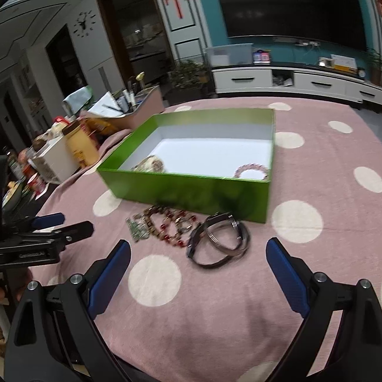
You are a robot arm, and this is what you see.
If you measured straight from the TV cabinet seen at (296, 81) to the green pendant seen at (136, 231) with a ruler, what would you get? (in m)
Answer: 1.906 m
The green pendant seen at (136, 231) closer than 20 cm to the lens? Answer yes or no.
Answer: No
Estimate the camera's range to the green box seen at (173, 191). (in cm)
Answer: Maybe 23.8 cm.
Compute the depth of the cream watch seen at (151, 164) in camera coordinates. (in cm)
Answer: About 30.4 cm from the camera.
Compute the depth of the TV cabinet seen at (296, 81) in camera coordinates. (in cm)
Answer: The depth is 131.0 cm.
